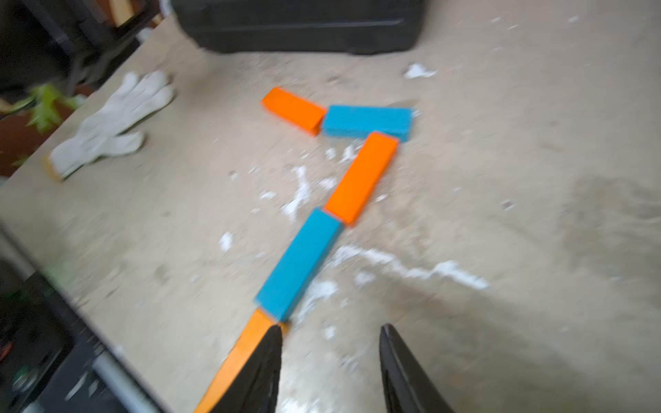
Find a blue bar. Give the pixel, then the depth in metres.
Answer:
(298, 260), 0.194 metres

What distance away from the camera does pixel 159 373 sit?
0.654ft

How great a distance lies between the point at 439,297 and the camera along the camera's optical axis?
173mm

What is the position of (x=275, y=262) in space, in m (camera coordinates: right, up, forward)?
(-0.049, -0.049, 0.215)

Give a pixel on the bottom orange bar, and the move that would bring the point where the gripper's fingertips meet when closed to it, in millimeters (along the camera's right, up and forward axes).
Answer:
[237,357], offset (-69, -57, 81)

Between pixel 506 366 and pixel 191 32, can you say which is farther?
pixel 191 32

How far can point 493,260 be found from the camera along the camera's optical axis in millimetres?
174

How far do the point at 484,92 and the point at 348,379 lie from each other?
27.5 centimetres

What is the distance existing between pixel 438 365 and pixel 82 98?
70.9 centimetres

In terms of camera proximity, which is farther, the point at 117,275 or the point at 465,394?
the point at 117,275

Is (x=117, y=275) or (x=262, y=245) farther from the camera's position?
(x=117, y=275)

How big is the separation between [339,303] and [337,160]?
0.131 meters

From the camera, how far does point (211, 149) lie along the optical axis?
11.75 inches

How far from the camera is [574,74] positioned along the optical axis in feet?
0.726

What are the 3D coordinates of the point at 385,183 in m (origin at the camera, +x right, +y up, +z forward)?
(0.054, 0.020, 0.221)

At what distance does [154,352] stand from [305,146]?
0.234 meters

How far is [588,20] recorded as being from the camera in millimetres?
242

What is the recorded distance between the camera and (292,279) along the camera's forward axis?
0.622ft

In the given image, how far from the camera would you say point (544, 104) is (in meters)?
0.215
